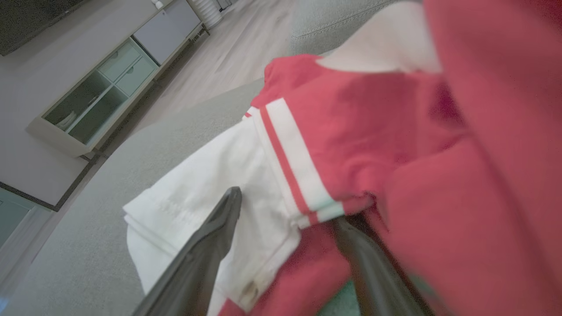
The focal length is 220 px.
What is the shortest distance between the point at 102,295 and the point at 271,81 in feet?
0.710

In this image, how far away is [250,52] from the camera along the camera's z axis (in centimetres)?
152.2

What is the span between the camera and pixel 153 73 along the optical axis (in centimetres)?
197.3

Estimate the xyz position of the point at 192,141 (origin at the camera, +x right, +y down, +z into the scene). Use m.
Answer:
(-0.100, -0.038, 0.243)

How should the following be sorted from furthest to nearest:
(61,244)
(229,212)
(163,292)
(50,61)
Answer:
(50,61)
(61,244)
(229,212)
(163,292)

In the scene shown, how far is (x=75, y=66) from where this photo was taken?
5.744 ft

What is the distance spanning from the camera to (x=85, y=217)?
0.924 feet

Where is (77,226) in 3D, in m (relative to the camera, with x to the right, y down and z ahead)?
(-0.270, 0.068, 0.278)

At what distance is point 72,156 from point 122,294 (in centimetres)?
216.6

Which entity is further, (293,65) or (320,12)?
(320,12)

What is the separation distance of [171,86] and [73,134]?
0.886 m

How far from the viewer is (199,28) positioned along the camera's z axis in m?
2.524

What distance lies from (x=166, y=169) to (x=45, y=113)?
73.25 inches

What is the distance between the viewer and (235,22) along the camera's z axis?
7.665 ft

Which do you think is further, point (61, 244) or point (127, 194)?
point (61, 244)

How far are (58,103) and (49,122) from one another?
0.156 m

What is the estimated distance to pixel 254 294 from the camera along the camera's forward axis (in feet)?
0.323

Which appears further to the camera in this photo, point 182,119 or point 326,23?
point 326,23

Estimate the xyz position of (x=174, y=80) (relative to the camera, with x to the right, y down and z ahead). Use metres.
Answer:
(-1.059, -0.948, 2.135)

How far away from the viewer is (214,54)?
78.22 inches

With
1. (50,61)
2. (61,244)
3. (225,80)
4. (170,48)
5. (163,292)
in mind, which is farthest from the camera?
(170,48)

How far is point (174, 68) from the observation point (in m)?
2.483
